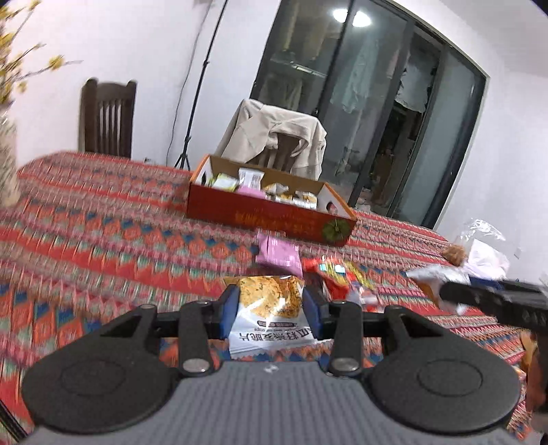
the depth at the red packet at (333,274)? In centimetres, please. 38cm
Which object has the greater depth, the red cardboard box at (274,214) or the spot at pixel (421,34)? the spot at pixel (421,34)
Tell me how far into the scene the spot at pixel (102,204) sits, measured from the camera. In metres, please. 0.39m
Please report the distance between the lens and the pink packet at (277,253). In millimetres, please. 371mm
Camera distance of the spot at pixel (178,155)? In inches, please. 69in
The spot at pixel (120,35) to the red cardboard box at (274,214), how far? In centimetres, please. 91cm
